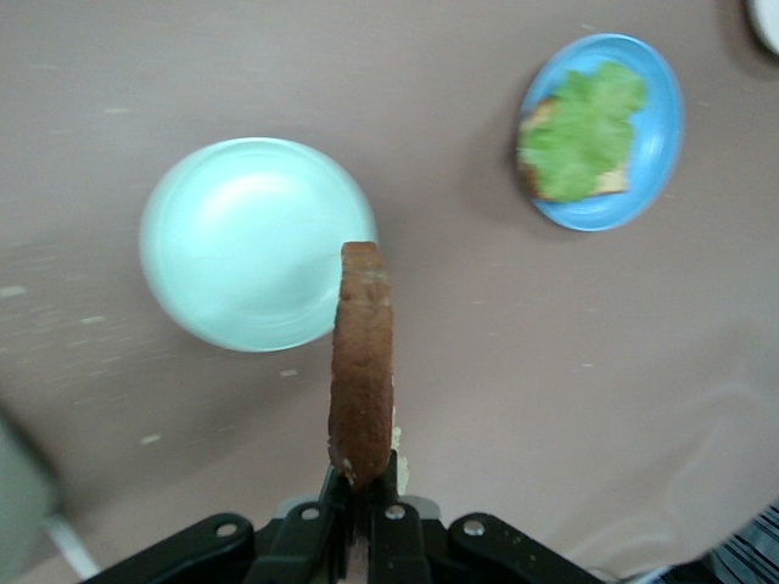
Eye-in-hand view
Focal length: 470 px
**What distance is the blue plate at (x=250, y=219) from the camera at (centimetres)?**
44.5 centimetres

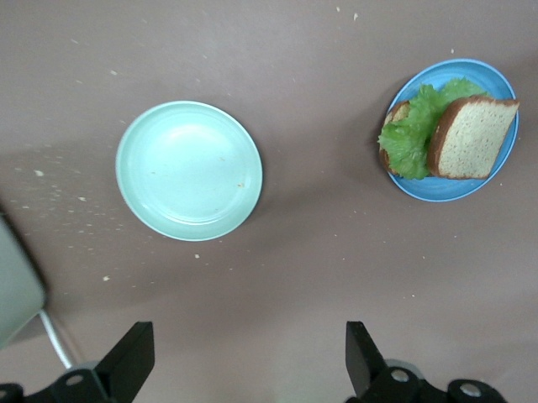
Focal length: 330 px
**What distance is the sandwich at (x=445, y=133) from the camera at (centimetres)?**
39.2 centimetres

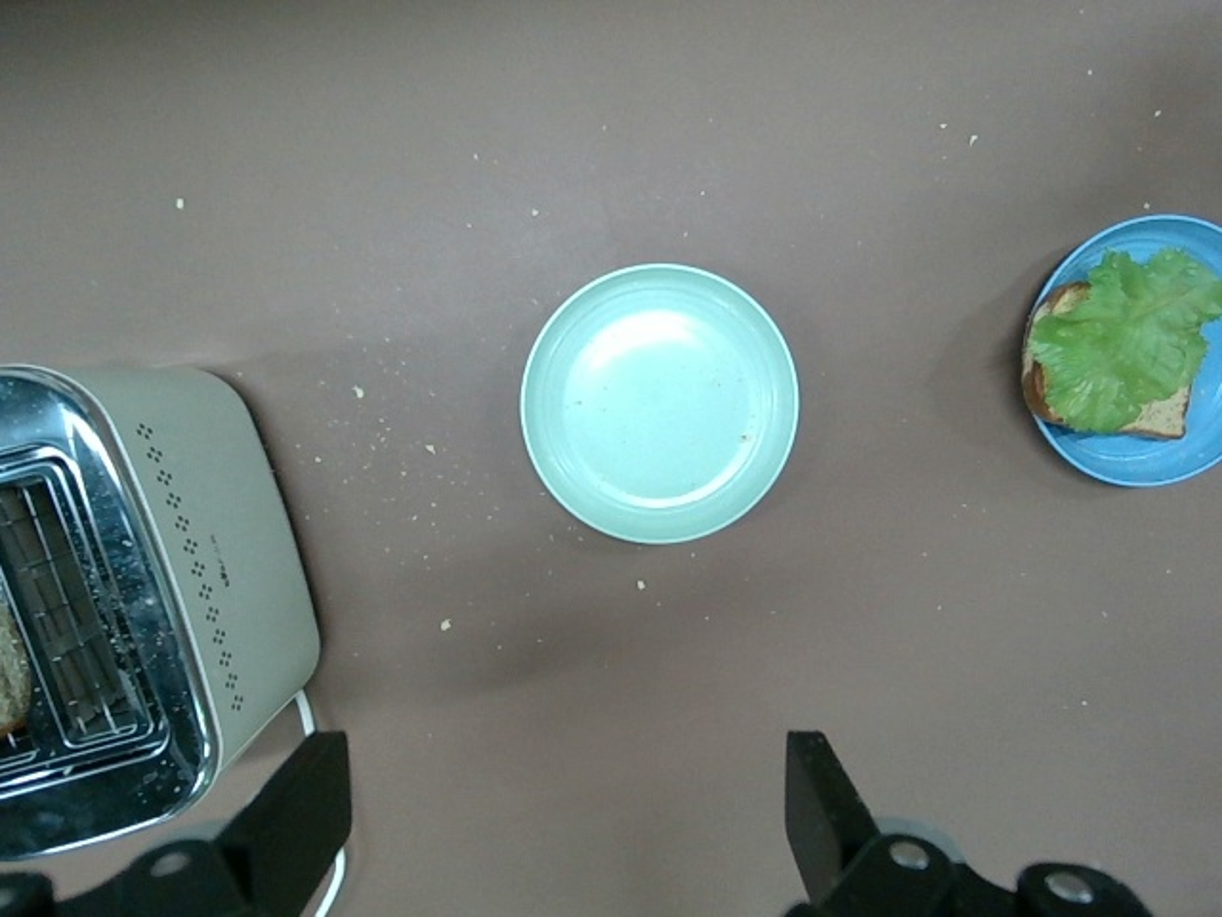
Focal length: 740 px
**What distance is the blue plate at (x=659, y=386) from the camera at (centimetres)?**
54.2 centimetres

